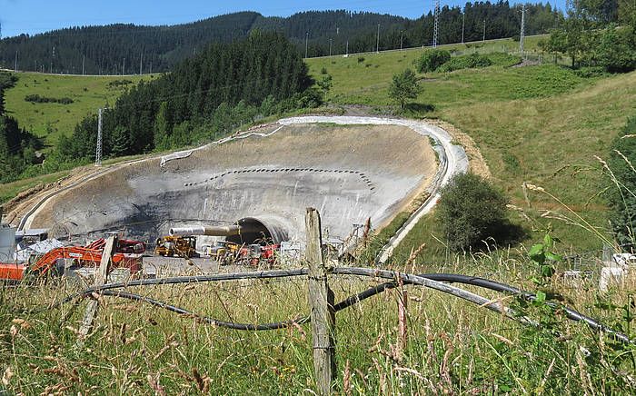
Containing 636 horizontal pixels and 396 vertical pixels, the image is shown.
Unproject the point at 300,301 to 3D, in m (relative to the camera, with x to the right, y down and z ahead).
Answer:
(-0.14, 0.81, 4.64)

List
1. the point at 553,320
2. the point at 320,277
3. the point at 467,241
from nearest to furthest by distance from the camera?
the point at 553,320
the point at 320,277
the point at 467,241

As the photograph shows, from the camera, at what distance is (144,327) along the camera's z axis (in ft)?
12.3

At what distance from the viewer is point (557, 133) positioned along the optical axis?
39656 millimetres

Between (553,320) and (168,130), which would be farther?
(168,130)

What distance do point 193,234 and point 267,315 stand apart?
104 feet

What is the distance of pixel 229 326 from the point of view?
3811 millimetres

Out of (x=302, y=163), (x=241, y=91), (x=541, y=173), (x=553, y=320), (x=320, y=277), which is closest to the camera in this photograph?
(x=553, y=320)

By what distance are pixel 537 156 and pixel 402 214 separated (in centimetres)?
1093

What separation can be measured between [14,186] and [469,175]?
1486 inches

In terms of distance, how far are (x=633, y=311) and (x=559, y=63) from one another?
6981 centimetres

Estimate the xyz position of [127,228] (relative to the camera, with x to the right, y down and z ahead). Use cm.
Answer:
(-1317, 211, 4131)

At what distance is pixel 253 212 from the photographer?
4128 centimetres

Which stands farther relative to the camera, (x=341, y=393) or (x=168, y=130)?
(x=168, y=130)

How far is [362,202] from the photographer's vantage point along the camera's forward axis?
3650 centimetres

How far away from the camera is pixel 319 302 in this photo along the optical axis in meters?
3.28

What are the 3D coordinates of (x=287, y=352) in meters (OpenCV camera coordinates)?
(-0.19, 0.99, 3.80)

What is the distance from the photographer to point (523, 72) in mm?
61031

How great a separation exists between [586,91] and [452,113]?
41.1 feet

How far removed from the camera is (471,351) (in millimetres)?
2846

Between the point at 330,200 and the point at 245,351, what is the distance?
34.5 metres

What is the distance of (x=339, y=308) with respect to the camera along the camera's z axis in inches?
134
